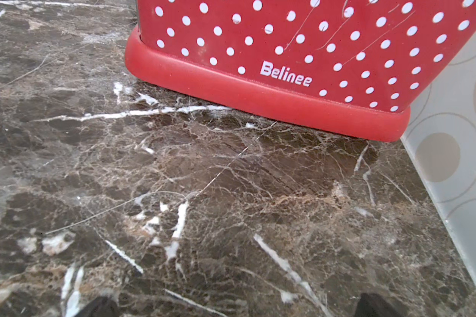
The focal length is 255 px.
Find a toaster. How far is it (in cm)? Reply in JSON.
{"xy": [307, 14], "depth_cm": 17.6}
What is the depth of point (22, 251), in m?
0.146
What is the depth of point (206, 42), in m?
0.198
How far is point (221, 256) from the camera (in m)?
0.169
